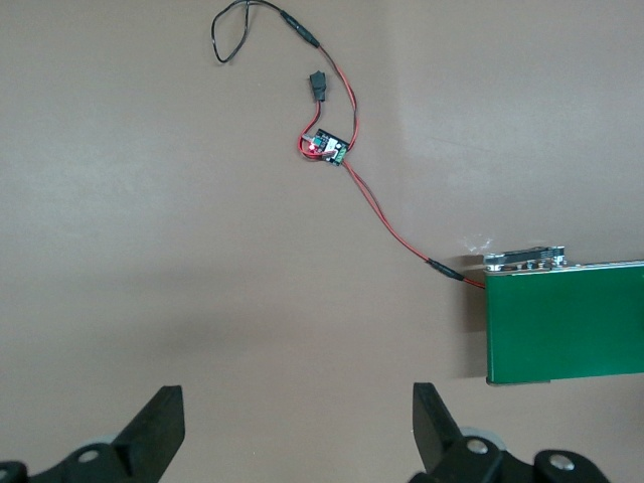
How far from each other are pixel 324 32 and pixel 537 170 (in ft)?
1.18

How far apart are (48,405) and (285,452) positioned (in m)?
0.37

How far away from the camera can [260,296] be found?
0.58 metres

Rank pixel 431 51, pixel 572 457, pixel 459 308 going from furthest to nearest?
pixel 459 308
pixel 431 51
pixel 572 457

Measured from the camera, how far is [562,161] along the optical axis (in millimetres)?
556

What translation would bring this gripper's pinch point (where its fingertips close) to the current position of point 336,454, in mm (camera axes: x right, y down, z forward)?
(28, 263, 441)

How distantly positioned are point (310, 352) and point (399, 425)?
181 mm

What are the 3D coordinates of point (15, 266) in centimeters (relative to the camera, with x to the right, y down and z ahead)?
(-45.5, 3.0, 56.8)

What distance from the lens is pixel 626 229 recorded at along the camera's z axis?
568 mm

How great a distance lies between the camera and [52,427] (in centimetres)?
59.7

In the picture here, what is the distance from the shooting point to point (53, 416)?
595mm

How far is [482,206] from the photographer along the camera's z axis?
0.56m

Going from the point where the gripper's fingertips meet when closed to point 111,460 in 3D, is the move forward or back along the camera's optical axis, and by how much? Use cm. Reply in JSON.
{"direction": "back", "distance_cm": 6.3}

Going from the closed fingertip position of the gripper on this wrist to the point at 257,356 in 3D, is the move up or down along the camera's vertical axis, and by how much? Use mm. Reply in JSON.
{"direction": "down", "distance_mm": 105}

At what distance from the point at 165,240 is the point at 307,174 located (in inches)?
8.96

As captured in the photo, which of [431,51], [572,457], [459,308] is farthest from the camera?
[459,308]

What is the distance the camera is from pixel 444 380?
23.33 inches

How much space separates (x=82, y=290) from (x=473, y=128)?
0.62 meters

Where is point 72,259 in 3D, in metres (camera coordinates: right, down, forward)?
(-0.370, 0.019, 0.568)

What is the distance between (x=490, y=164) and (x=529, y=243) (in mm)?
130

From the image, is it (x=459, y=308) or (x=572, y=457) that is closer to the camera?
(x=572, y=457)

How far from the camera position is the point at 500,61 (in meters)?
0.54

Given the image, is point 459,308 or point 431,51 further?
point 459,308

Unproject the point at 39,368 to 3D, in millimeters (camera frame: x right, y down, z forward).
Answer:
(-433, 187, 586)

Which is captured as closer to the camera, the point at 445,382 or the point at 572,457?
the point at 572,457

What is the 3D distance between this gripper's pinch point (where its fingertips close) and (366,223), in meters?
0.42

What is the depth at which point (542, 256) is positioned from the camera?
525mm
